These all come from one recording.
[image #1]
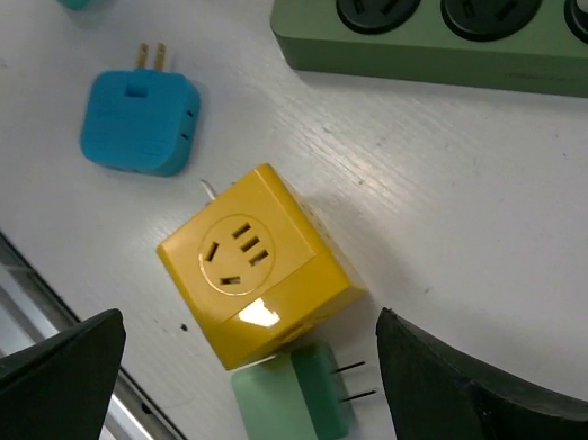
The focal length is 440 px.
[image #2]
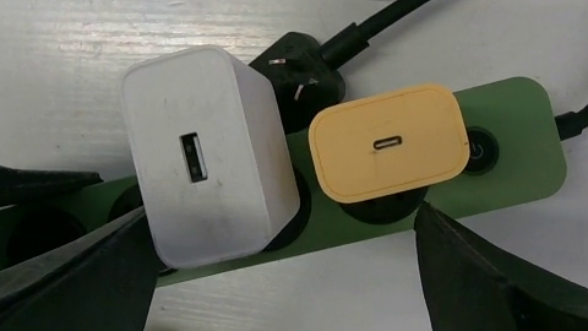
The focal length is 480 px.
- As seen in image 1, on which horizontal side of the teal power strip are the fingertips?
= left
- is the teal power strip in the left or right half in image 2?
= right
